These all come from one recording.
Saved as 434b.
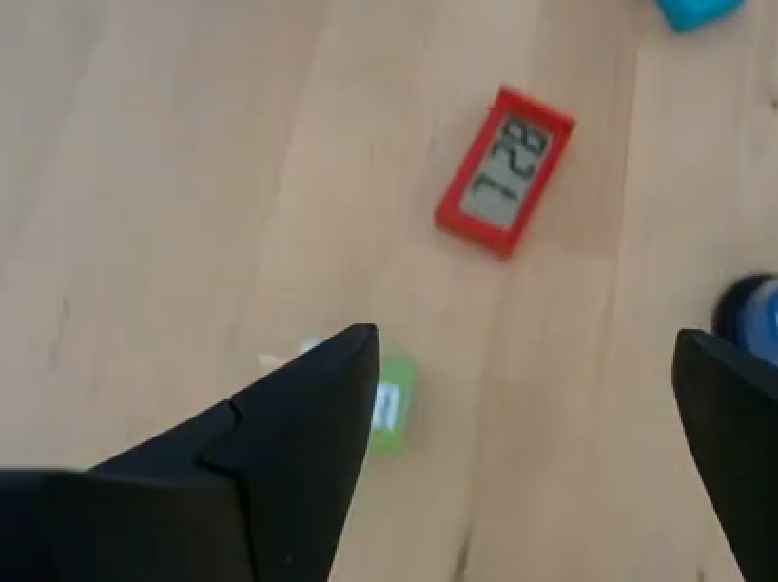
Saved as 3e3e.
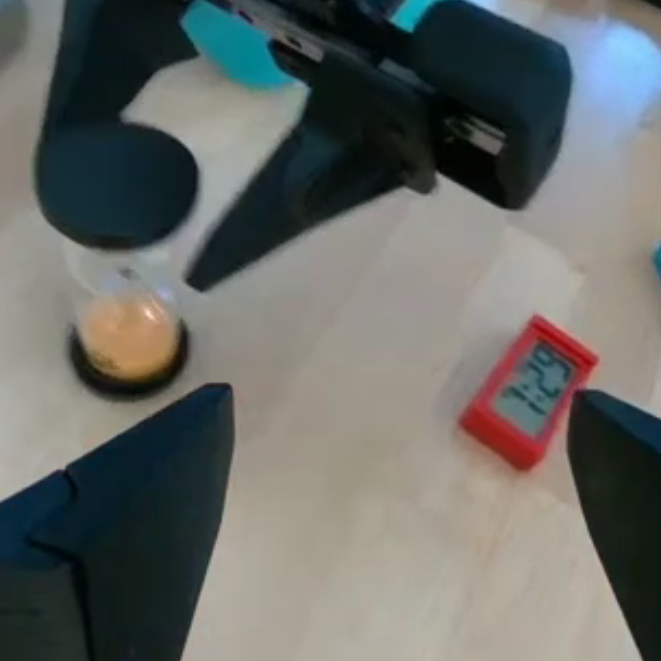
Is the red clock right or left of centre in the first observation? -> right
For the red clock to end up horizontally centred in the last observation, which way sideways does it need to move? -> left
